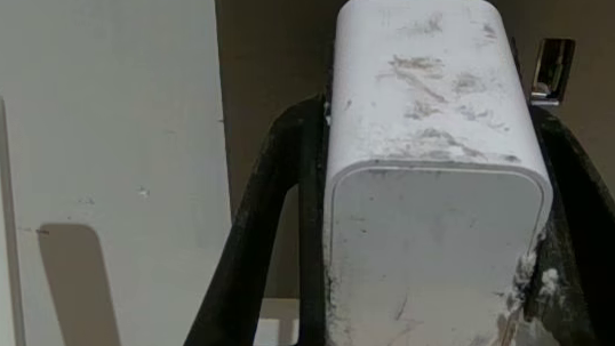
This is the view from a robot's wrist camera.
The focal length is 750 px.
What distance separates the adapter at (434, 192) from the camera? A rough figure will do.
4 in.
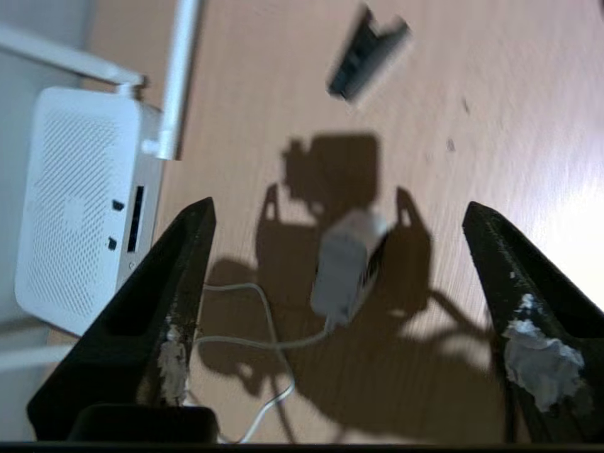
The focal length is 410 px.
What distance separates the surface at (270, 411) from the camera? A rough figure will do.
14 in.
